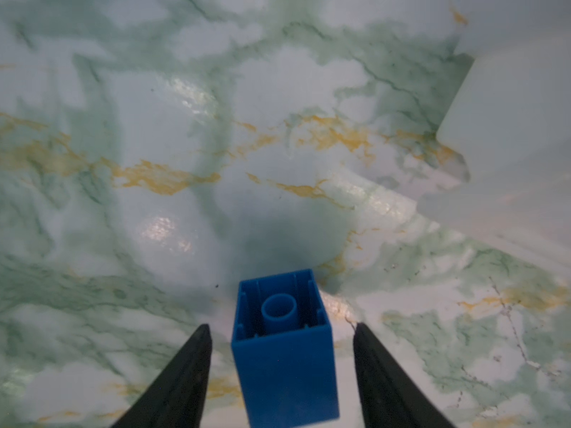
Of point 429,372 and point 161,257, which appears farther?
point 429,372

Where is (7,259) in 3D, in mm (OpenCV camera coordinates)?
(-108, 16, 93)

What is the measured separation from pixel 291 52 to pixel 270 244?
68 mm

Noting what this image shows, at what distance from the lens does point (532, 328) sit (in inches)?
5.13

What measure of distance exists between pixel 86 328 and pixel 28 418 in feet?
0.185

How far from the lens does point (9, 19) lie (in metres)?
0.069

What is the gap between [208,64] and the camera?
0.256 feet

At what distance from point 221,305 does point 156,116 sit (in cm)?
7.7

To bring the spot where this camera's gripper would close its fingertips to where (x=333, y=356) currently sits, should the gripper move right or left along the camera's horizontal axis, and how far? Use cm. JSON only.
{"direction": "right", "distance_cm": 1.8}

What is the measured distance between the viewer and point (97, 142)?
82mm

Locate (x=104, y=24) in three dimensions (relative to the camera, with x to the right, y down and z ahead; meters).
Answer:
(-0.058, -0.057, 0.072)

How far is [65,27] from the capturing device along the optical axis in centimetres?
7.1

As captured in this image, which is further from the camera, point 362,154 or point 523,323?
point 523,323

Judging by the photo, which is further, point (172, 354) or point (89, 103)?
point (172, 354)

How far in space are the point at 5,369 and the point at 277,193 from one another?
14.0 centimetres

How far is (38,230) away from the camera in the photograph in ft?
0.296

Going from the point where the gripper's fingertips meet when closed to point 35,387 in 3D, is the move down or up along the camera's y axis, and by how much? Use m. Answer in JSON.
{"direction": "down", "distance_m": 0.028}

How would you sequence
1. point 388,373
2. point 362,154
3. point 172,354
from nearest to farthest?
point 388,373, point 362,154, point 172,354

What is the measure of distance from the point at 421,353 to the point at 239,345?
102 mm

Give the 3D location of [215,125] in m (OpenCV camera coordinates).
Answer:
(-0.025, -0.030, 0.085)

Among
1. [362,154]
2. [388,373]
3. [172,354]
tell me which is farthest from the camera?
[172,354]

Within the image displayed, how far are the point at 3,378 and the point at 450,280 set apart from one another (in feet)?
0.674

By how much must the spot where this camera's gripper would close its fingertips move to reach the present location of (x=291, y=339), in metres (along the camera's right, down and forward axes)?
(0.004, -0.009, -0.020)

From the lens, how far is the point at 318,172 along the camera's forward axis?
0.093m

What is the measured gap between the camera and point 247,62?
0.079 m

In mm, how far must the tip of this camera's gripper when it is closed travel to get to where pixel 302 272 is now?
25

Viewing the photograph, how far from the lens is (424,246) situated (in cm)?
10.9
